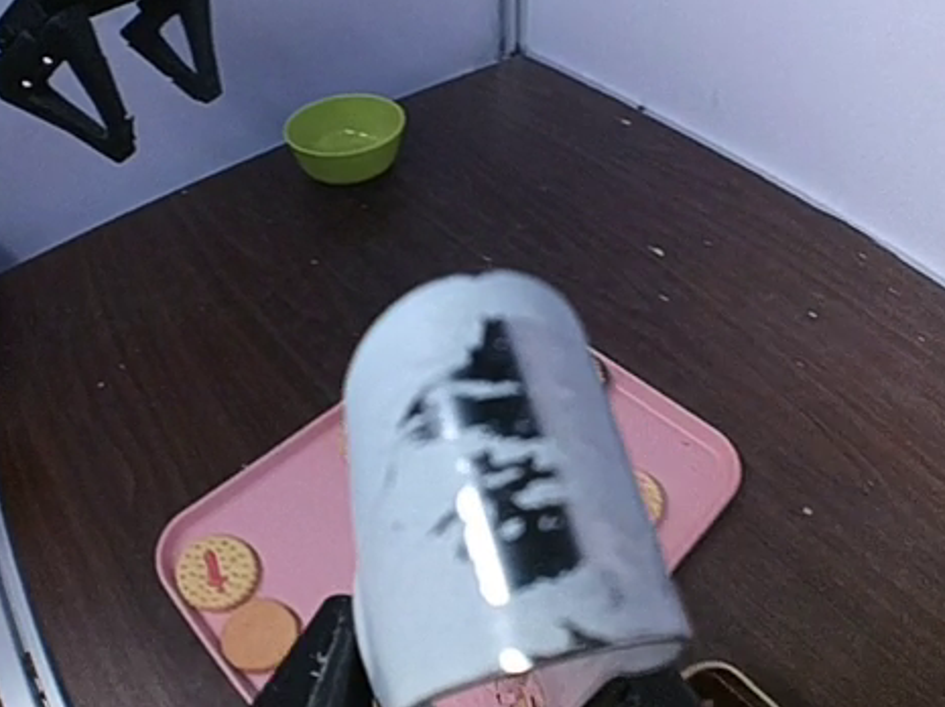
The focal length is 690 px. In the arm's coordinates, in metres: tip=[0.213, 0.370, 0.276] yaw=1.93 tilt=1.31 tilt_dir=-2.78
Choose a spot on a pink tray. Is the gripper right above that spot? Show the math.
Pink tray: at (287, 502)
Where the gripper would land: (474, 624)
Error right in the image: about -0.115 m
Error up in the image: about 0.171 m
Image right, in the arm's axes = (cos(yaw), sin(yaw)) = (cos(1.93), sin(1.93)) = (-0.352, 0.936)
Image up, in the arm's axes = (-sin(yaw), cos(yaw)) = (-0.936, -0.352)
Move = error right * image right + error up * image up = -0.115 * (-0.352, 0.936) + 0.171 * (-0.936, -0.352) = (-0.120, -0.168) m
Goal = tip + move = (0.213, 0.370) + (-0.120, -0.168) = (0.093, 0.202) m
Distance to move = sqrt((-0.120)^2 + (-0.168)^2) = 0.206 m
Lined up (within 0.02 m)? 0.206 >= 0.02, so no
